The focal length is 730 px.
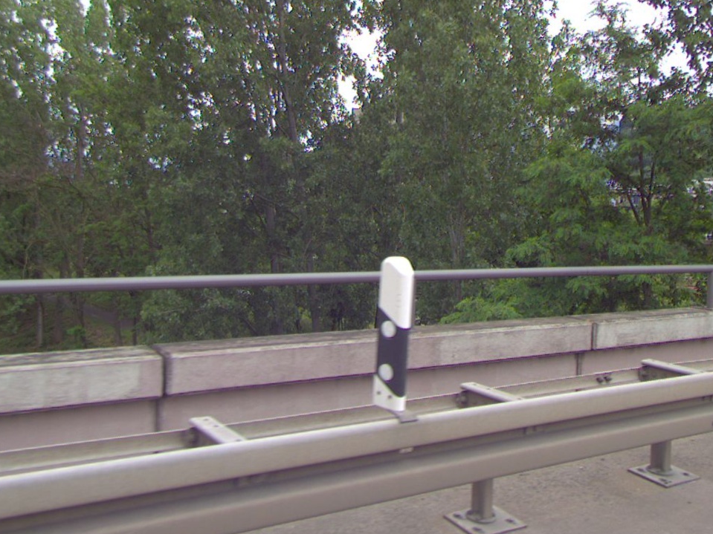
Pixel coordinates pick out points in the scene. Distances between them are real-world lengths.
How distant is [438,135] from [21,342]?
142 ft

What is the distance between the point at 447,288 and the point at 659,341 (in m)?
12.1

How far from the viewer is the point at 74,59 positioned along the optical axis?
4100 centimetres

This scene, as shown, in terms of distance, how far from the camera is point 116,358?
44.0m

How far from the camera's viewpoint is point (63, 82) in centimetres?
4213

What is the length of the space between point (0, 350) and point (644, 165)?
48545 millimetres

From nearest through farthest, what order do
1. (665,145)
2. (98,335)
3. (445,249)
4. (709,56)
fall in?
(665,145)
(709,56)
(445,249)
(98,335)

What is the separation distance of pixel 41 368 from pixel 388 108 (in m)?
35.7

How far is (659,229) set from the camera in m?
15.7

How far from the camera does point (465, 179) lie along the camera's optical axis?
17.1m

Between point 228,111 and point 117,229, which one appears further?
point 117,229

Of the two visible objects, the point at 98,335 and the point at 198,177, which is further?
the point at 98,335

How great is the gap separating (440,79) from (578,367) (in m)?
10.1

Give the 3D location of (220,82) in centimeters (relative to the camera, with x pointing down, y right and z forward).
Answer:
(-566, -435, 2304)

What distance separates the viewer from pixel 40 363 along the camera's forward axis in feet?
152

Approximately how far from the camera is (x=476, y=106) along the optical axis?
16.5 m

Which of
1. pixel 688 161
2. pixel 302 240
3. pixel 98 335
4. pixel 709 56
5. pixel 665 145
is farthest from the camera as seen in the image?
pixel 98 335

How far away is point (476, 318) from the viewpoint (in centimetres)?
486

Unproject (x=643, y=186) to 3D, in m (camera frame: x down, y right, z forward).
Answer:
(-1.60, 5.93, 15.20)

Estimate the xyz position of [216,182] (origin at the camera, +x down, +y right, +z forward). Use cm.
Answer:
(-310, -534, 2761)

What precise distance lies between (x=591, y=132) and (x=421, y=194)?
3.84 meters

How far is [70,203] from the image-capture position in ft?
137
